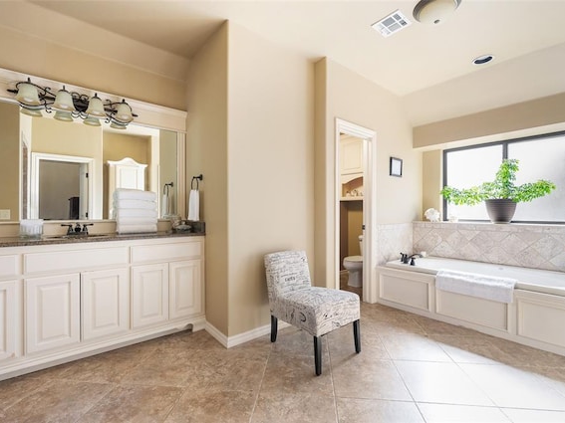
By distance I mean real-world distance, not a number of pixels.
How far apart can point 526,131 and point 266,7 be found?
326cm

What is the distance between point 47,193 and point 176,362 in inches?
71.4

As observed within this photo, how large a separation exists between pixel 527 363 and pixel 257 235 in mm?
2342

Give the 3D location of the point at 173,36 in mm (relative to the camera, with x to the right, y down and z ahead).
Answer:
(-1009, -1628, 2499)

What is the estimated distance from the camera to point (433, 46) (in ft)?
8.50

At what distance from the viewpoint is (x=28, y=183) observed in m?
2.25

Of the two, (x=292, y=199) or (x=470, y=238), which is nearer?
(x=292, y=199)

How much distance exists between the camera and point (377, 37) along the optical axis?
8.18 feet

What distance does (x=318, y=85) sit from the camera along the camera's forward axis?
2911mm

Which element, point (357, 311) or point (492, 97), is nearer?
point (357, 311)

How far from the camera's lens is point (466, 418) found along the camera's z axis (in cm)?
149

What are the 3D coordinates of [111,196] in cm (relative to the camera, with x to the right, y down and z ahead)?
(-165, -14, 259)

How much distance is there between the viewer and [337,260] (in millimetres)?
2941

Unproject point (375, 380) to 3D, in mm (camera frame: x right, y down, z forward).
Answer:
(635, 1162, 1829)

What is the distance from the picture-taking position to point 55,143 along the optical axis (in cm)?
239

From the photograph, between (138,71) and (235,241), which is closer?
(235,241)

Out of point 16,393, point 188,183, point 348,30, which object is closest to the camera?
point 16,393

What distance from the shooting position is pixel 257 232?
97.4 inches

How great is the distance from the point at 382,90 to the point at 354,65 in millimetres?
734

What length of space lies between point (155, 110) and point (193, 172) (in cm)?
75

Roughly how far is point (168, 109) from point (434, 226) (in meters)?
3.78

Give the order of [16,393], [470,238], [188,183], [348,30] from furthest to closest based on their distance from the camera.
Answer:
[470,238], [188,183], [348,30], [16,393]

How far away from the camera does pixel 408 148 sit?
395cm
